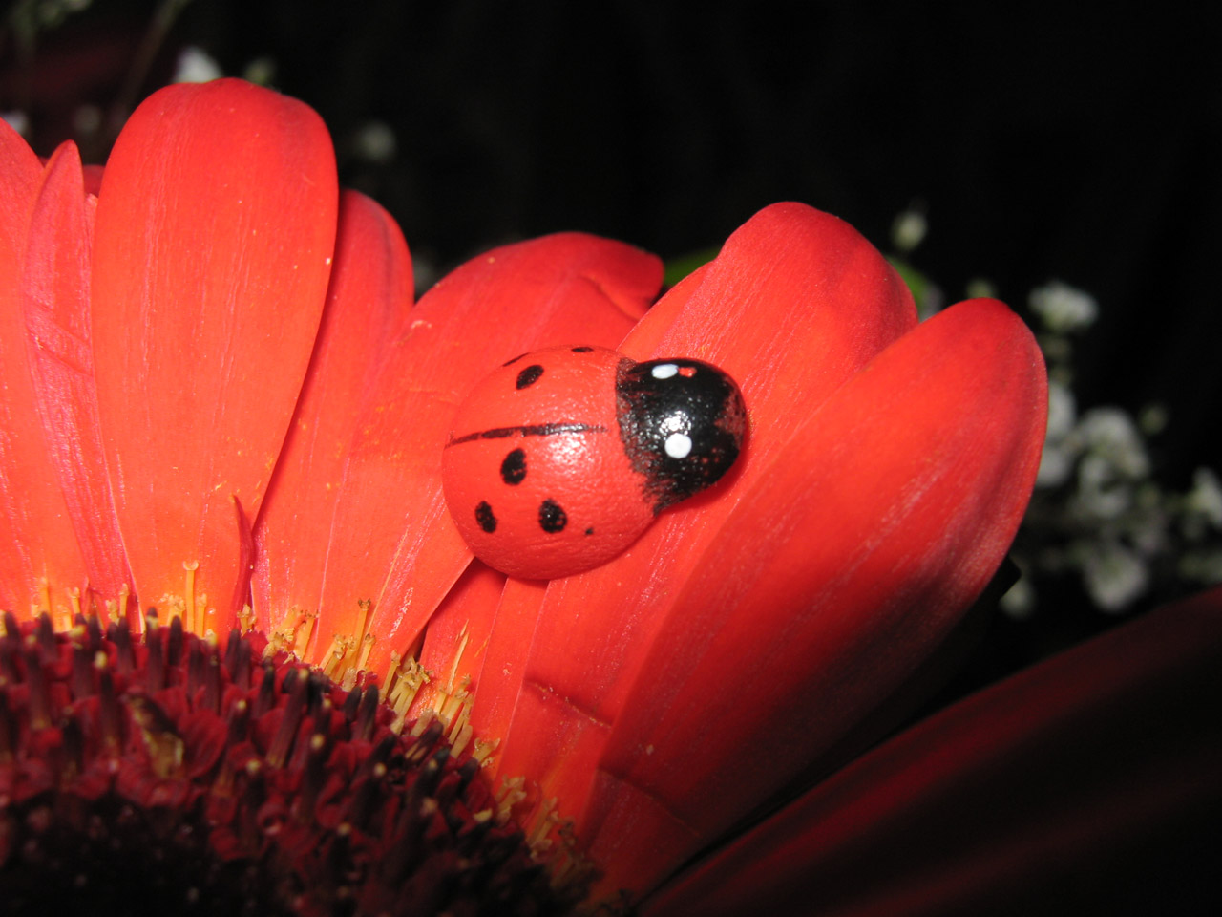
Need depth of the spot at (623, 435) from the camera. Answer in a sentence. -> The camera is 3.9 centimeters from the spot at (623, 435).
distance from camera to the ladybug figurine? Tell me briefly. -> Maybe 3.9 centimeters.
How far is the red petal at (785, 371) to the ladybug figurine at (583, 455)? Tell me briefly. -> roughly 0.9 centimeters
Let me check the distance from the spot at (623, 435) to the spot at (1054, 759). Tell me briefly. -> About 1.9 centimeters, straight-line.
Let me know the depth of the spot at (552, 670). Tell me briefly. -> Roughly 4.6 centimeters.
